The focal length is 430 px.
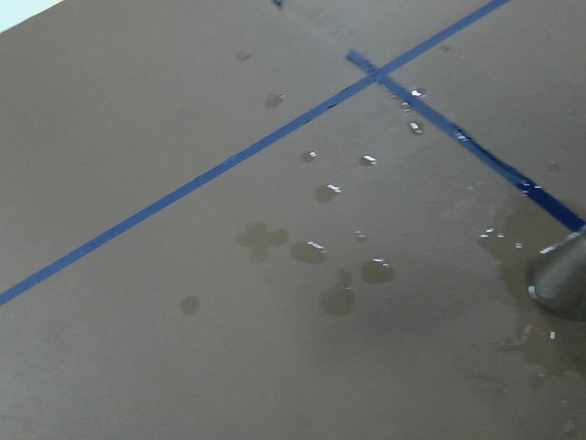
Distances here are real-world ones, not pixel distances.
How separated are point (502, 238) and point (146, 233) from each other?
234 millimetres

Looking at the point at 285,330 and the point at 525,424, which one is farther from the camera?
the point at 285,330

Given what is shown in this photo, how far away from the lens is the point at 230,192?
1.011 feet

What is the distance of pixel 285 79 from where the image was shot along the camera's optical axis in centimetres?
36.2

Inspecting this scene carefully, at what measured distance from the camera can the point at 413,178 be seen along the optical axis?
281mm

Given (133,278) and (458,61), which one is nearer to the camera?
(133,278)

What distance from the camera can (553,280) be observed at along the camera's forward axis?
21.9cm

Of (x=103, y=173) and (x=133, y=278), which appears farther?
(x=103, y=173)

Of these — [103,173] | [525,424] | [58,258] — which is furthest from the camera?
[103,173]

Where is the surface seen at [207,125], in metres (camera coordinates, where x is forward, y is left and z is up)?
(0.352, 0.071, 0.080)

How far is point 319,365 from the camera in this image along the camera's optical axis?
23.1cm

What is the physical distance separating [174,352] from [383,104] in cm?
22.8

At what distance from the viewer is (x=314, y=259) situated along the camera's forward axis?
10.45 inches

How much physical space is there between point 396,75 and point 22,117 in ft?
1.166

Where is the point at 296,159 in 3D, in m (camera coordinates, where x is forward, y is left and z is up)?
(0.311, -0.002, 0.046)

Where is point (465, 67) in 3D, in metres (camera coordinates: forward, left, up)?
(0.324, -0.131, 0.118)

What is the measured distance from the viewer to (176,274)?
0.281 meters

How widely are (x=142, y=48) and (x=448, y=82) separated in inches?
11.93

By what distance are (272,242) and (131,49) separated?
0.965ft

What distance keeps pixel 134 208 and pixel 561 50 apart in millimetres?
339

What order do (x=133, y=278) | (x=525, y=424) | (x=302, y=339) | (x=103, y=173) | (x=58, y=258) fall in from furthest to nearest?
1. (x=103, y=173)
2. (x=58, y=258)
3. (x=133, y=278)
4. (x=302, y=339)
5. (x=525, y=424)

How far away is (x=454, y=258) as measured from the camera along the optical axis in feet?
0.807

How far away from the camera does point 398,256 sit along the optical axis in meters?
0.254
